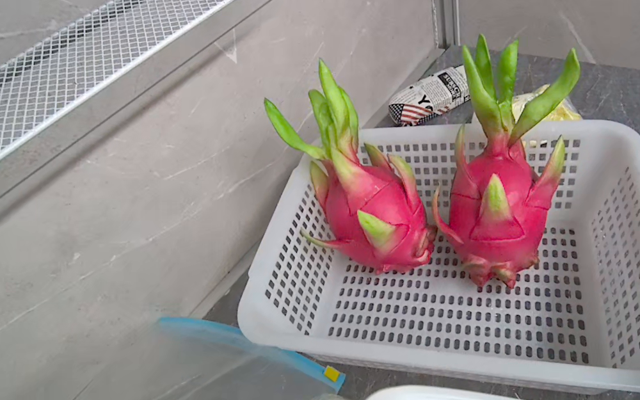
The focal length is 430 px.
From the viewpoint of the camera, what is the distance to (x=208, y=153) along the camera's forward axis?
20.93 inches

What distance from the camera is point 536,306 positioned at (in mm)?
406

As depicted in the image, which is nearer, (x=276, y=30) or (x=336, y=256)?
(x=336, y=256)

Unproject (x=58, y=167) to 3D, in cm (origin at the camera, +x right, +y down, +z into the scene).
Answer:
(-23.3, -2.5, 41.9)

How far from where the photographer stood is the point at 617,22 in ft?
2.180

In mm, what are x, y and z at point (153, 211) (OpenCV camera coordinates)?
(-181, 14, 498)

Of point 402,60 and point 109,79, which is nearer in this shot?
point 109,79

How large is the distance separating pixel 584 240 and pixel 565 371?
217mm

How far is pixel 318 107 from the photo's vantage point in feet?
1.528

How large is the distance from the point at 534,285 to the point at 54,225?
47.0cm

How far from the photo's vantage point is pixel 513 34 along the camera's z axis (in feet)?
2.580

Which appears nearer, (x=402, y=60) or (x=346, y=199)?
(x=346, y=199)

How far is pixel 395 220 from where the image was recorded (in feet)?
1.380

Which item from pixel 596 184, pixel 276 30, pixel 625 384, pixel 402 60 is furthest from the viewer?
pixel 402 60

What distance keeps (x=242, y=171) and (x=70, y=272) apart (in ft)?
0.724

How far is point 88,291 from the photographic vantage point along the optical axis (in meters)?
0.465

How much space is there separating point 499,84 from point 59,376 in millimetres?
519

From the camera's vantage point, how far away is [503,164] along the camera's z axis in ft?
1.294

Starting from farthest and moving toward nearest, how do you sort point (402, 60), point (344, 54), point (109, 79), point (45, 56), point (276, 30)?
point (402, 60)
point (344, 54)
point (276, 30)
point (45, 56)
point (109, 79)

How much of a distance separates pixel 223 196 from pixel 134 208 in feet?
0.365

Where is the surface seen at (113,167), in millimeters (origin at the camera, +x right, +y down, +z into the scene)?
(-201, -28, 455)

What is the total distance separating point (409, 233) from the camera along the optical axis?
1.393 ft

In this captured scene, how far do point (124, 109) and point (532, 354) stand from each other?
448mm
